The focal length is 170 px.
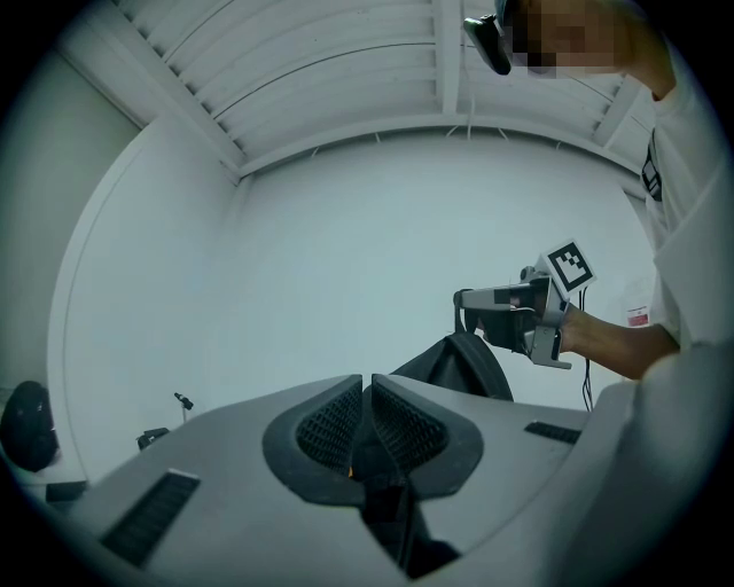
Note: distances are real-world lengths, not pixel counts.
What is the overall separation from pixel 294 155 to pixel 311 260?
1366mm

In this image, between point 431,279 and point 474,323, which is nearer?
point 474,323

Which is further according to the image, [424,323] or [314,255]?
[314,255]

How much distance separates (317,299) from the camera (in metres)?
0.992

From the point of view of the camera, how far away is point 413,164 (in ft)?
3.776

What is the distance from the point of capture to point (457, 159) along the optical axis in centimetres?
109.8

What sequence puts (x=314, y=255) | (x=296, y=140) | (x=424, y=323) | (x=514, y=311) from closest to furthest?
(x=514, y=311), (x=424, y=323), (x=314, y=255), (x=296, y=140)

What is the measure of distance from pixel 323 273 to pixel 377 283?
0.337 metres

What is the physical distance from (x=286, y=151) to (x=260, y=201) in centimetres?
54.1

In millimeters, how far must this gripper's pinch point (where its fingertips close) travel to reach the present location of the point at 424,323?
795

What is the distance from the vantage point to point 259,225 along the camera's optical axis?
1.278 m

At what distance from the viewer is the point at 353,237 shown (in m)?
1.059

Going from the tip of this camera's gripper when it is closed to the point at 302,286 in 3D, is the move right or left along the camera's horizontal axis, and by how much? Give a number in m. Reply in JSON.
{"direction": "left", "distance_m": 0.415}

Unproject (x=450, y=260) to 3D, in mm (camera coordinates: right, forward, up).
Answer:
(457, 906, 178)

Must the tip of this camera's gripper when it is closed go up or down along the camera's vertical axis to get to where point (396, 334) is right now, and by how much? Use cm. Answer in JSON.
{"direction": "down", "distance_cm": 15.8}

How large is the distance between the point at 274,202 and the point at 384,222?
1.031 metres

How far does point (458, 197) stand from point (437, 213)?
0.709ft

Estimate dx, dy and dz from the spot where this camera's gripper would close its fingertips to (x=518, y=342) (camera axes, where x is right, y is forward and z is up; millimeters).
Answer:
(189, 71, -12)

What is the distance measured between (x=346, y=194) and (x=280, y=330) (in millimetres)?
1050

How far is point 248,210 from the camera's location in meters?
1.382

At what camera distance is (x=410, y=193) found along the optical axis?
3.534ft

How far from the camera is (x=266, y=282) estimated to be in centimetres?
109.6

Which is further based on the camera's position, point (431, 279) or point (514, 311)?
point (431, 279)

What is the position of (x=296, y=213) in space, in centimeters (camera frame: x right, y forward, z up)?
(-55.3, 122.1, 61.1)

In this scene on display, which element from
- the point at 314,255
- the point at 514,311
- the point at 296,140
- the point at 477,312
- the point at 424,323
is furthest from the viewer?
the point at 296,140

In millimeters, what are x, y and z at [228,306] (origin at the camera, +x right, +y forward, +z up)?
(-1054, 1111, -107)

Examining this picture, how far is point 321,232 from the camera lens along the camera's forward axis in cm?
112.1
